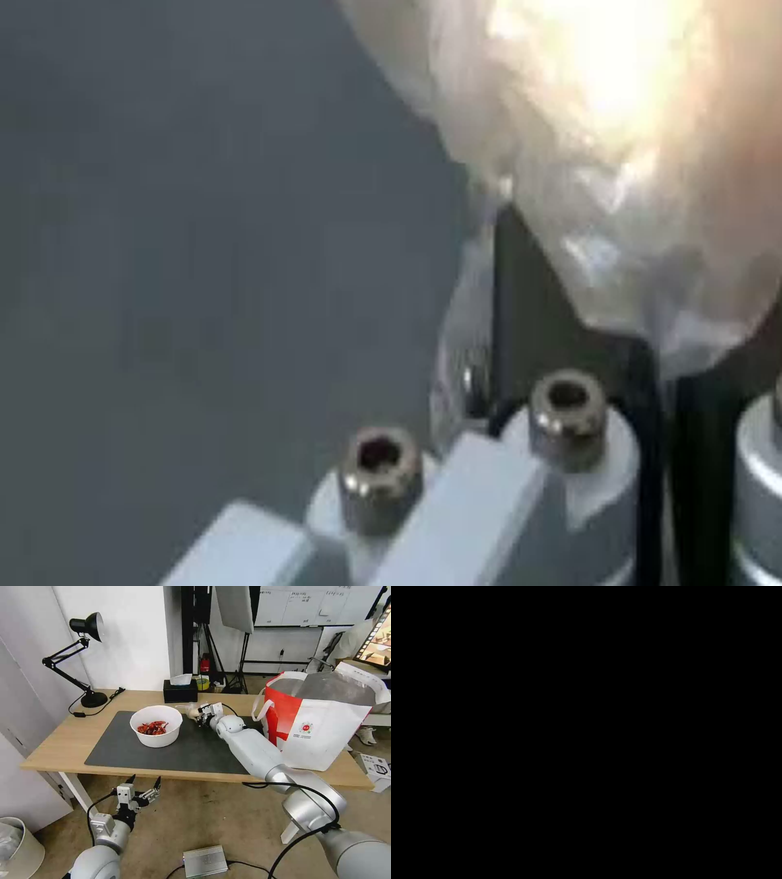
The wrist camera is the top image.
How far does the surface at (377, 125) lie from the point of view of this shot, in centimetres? approximately 19.7 centimetres
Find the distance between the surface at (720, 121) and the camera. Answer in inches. approximately 3.8 inches
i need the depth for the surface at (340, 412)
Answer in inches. approximately 6.6 inches
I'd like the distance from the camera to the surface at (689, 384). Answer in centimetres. approximately 10.3 centimetres
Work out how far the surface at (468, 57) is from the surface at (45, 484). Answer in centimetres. approximately 9.4 centimetres
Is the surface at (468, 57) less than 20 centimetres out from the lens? yes
